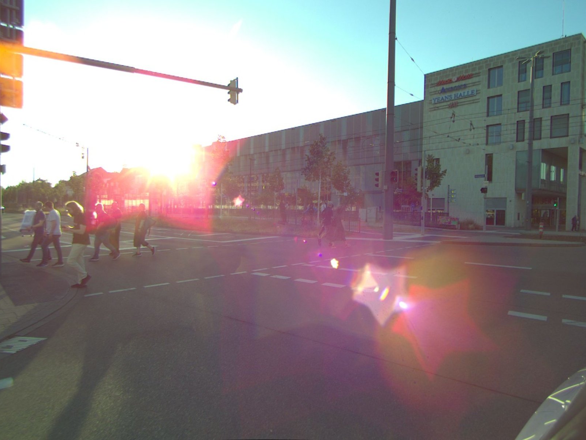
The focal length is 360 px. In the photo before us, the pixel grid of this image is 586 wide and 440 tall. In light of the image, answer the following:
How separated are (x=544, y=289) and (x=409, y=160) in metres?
52.7

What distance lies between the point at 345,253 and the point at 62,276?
318 inches

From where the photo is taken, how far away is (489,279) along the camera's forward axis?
26.3ft

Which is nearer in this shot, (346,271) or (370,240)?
(346,271)

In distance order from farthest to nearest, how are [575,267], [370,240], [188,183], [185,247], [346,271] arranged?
[188,183], [370,240], [185,247], [575,267], [346,271]

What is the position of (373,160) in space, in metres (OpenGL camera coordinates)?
(13.02, 9.30, -60.17)

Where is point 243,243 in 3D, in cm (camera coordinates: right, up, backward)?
(-211, -96, -1527)

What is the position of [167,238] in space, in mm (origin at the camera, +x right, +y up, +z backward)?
(-6270, -874, -17773)

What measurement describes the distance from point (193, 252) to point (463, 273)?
815 cm

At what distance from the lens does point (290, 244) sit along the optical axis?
15125 millimetres

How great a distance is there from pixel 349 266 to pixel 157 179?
96.8 feet

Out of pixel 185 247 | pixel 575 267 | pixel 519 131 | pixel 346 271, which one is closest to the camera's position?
pixel 346 271

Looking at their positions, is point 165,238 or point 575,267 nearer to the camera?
point 575,267

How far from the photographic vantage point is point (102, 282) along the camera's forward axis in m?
7.49

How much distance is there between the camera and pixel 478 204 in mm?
49377

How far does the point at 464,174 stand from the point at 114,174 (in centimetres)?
4488

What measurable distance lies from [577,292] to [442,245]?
25.8 feet

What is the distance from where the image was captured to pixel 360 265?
31.9 feet

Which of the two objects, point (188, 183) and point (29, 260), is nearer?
point (29, 260)

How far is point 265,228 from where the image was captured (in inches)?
854

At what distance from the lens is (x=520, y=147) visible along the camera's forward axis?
46141mm

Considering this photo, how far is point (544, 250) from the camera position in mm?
13473

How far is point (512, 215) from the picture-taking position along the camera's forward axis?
46785mm
